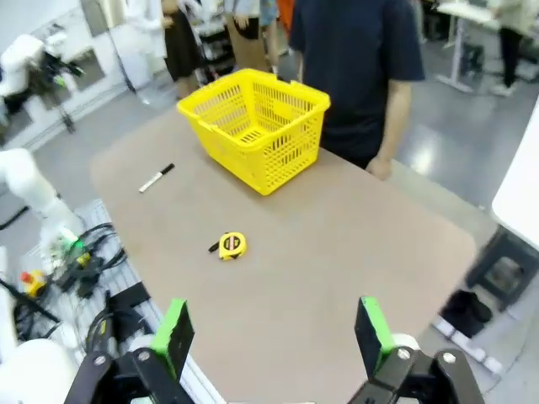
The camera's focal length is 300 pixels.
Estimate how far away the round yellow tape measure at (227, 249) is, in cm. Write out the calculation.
Actual span ≈ 7.0 cm
Edge pixels: (219, 257), (243, 235)
Apparent span = √((243 − 219)² + (257 − 235)²) = 33 px
Depth = focal length × actual span ÷ apparent span = 300 × 7.0 ÷ 33 = 63.6 cm
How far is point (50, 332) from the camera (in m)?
0.706
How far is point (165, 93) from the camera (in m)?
3.216
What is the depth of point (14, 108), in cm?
282.9
